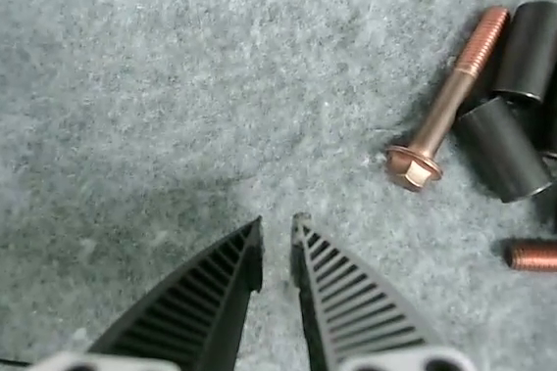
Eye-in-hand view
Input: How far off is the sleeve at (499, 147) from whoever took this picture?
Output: It's 148mm away.
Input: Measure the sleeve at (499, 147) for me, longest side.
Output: I'd guess 34mm.
